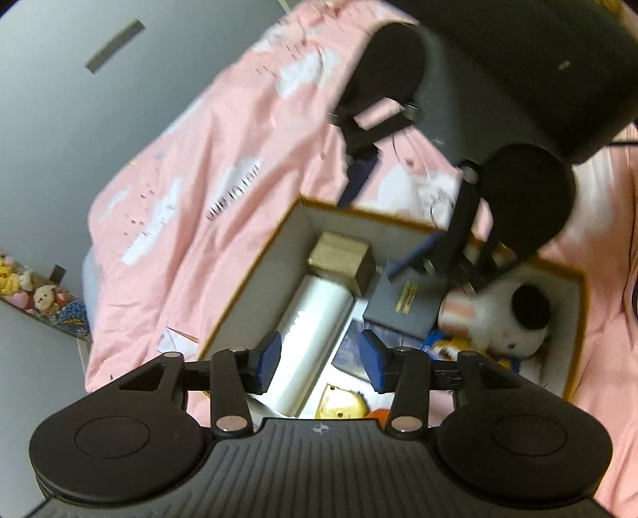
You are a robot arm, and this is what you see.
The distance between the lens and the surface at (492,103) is 9.0 cm.
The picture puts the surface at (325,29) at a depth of 76.2 cm.
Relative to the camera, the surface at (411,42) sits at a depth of 10.2 cm.
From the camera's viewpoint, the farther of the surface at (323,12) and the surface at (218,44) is the surface at (218,44).
